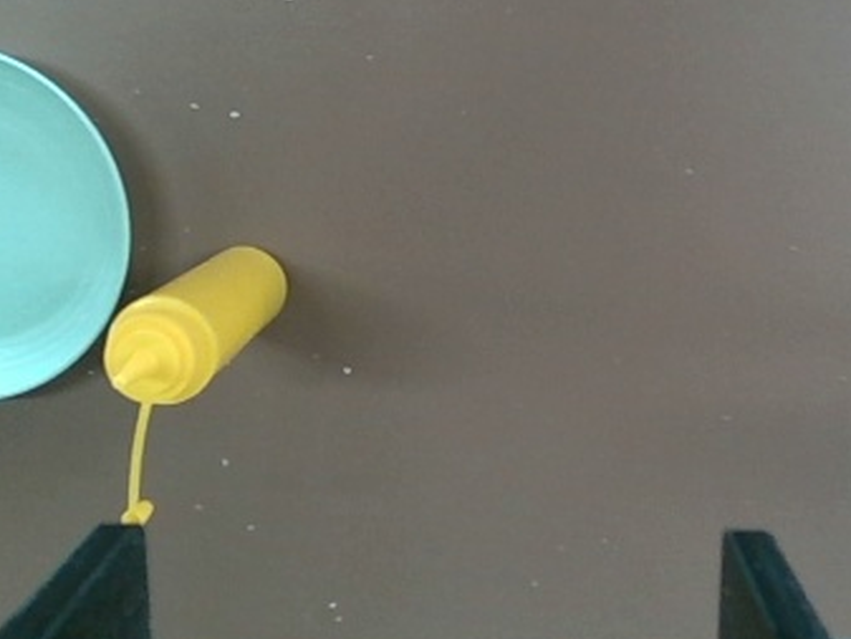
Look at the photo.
Laterally, the yellow squeeze bottle lies away from the gripper tips by 4.9 inches left.
Along the gripper's pointing direction, the yellow squeeze bottle lies ahead of the fingertips by 9.5 inches.
